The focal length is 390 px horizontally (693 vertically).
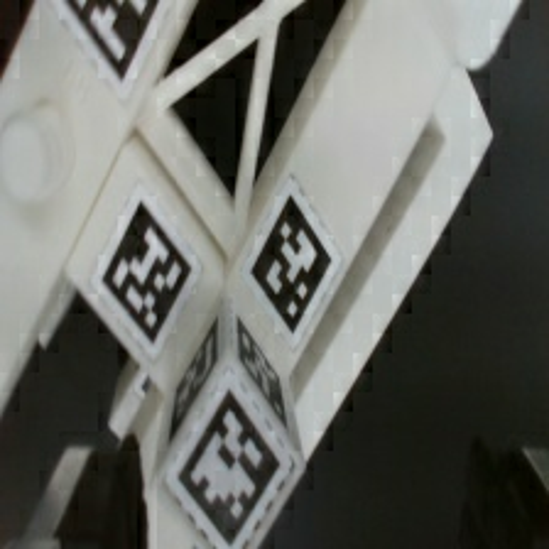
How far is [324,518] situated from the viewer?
269 mm

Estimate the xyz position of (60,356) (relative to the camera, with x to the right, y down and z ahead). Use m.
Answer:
(-0.124, 0.028, 0.221)

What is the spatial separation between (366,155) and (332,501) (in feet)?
0.593

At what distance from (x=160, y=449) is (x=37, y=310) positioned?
46mm

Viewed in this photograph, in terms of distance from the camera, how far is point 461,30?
129mm

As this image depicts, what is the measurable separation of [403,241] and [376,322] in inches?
1.14

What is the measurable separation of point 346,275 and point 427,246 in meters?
0.046

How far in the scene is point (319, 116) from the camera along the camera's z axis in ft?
0.398

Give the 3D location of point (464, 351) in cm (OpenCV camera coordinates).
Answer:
(12.5, 3.1, 26.2)

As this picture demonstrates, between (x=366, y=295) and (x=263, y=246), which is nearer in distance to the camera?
(x=263, y=246)

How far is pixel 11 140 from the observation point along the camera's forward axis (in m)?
0.098

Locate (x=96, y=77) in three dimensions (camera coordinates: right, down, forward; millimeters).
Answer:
(-50, -30, 107)

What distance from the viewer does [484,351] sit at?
0.867 ft

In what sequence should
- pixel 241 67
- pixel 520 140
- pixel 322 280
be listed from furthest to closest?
pixel 520 140 > pixel 241 67 > pixel 322 280

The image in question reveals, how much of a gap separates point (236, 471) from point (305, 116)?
0.066 metres

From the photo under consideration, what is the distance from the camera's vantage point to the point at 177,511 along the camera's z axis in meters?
0.104

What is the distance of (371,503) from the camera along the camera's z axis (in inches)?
10.74

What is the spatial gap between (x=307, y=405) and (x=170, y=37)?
14.2 centimetres

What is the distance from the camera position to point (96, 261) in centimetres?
11.8

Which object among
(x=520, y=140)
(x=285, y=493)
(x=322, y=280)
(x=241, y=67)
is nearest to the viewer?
(x=285, y=493)

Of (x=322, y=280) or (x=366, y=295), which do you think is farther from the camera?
(x=366, y=295)

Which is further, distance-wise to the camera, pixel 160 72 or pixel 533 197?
pixel 533 197

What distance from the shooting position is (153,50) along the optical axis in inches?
4.28
